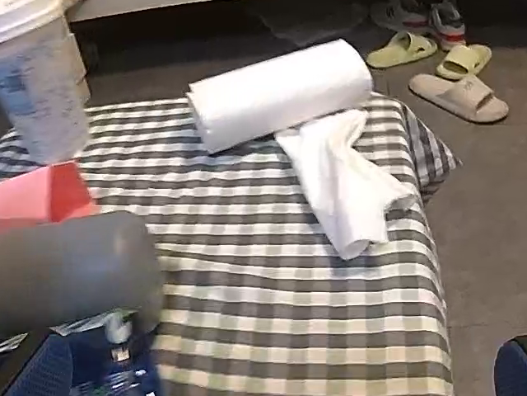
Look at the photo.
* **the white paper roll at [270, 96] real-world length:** 138 mm
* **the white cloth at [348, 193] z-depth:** 302 mm
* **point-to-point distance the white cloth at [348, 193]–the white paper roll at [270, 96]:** 115 mm
